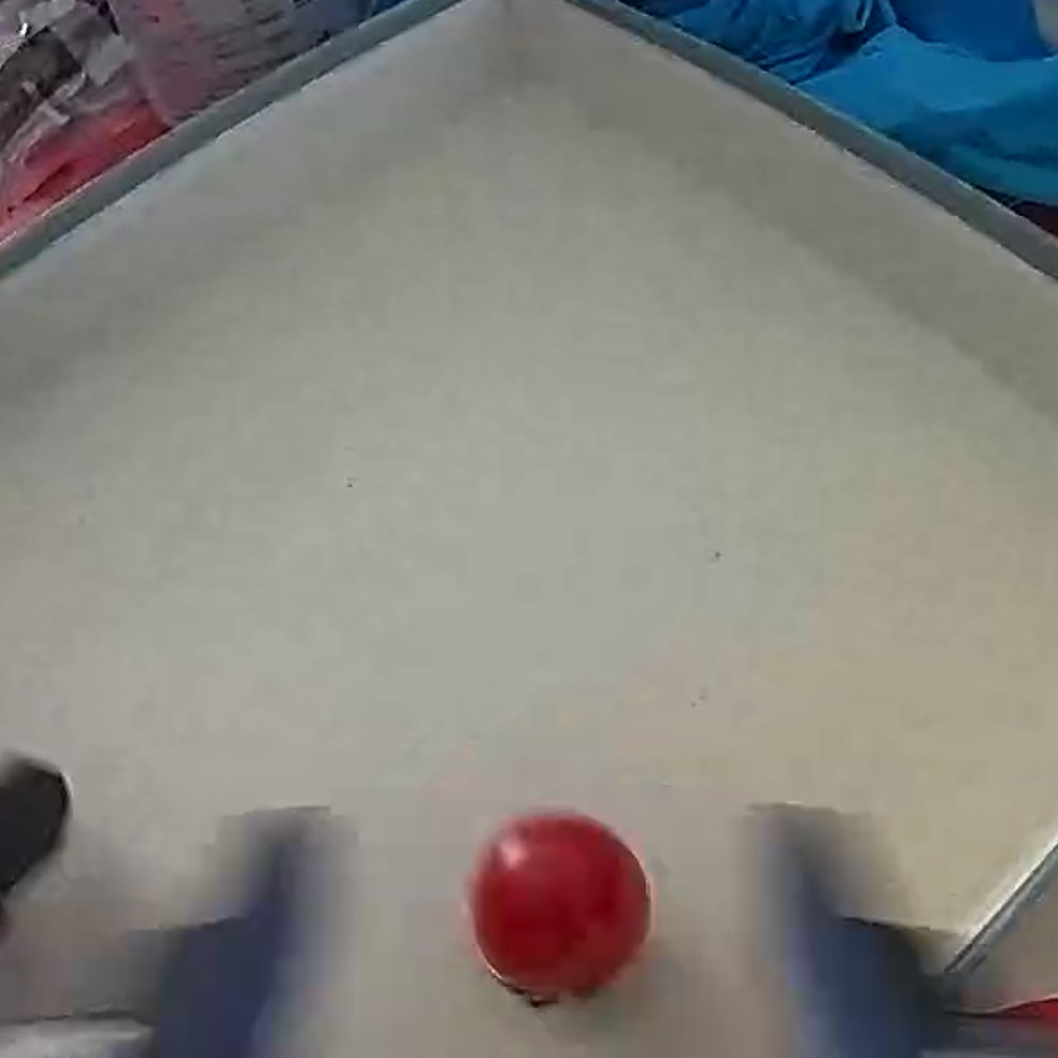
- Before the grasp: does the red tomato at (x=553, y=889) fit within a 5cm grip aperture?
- Yep.
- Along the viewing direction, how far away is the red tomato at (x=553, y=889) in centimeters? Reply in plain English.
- Around 13.3cm.
